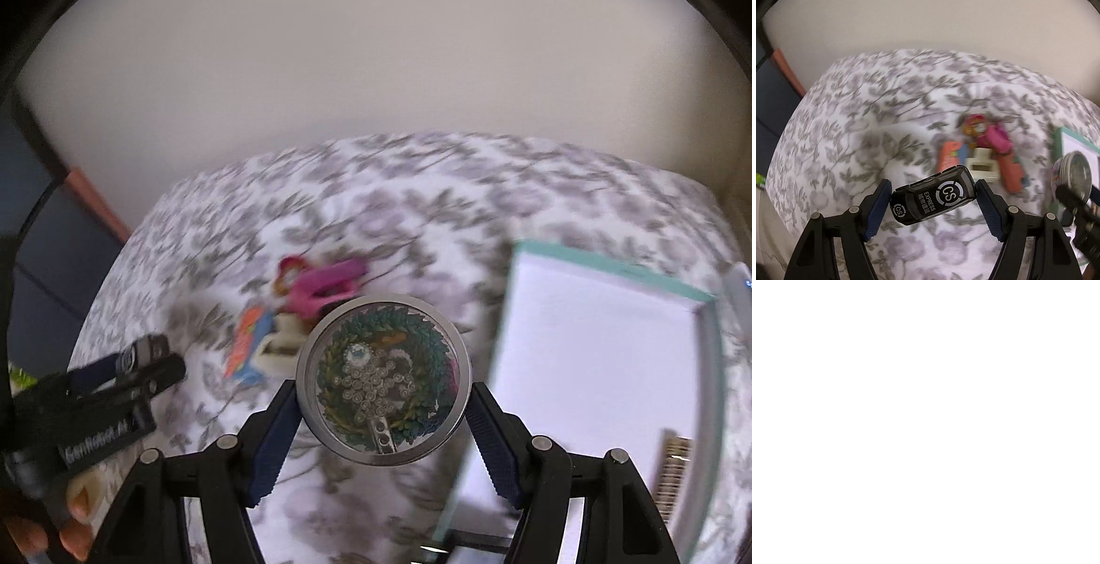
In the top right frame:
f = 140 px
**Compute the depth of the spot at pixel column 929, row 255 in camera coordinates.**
Roughly 16.3 centimeters.

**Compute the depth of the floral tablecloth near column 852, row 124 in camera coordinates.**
Roughly 29.6 centimeters.

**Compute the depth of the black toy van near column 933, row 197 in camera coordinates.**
Roughly 9.2 centimeters.

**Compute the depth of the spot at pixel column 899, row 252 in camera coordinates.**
Roughly 16.8 centimeters.

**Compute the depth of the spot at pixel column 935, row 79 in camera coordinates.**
Roughly 33.0 centimeters.

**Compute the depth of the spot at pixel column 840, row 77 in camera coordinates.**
Roughly 41.9 centimeters.

